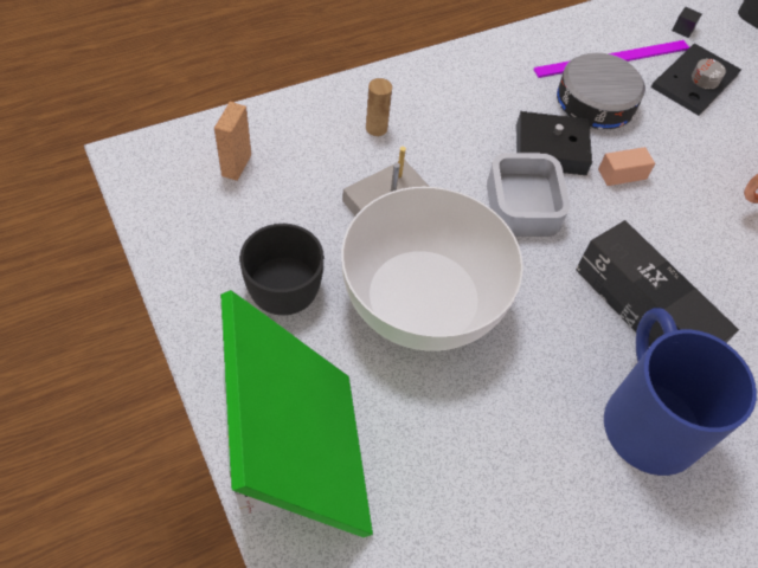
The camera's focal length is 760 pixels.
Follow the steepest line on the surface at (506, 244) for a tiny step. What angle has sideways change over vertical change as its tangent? 7 deg
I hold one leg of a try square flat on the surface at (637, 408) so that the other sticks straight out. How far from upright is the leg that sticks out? 90 deg
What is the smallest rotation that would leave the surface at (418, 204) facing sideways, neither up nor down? 11 deg
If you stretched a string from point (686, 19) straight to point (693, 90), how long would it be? 10.4 centimeters
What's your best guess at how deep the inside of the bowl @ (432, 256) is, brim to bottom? 5.9 centimeters
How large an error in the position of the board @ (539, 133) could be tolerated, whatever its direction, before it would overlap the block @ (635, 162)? 1.1 centimeters
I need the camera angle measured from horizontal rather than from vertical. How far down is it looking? 57 deg
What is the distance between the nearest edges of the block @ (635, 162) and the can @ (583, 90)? 4.5 centimeters
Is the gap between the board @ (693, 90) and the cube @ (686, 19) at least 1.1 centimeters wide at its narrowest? yes
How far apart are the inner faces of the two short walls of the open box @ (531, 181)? 6.4 centimeters
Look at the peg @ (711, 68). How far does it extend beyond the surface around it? 1.5 centimeters
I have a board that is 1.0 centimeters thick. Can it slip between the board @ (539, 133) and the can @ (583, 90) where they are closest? no
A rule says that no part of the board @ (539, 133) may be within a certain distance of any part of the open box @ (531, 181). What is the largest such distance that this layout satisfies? 0.5 centimeters
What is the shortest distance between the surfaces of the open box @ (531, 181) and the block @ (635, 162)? 5.2 centimeters
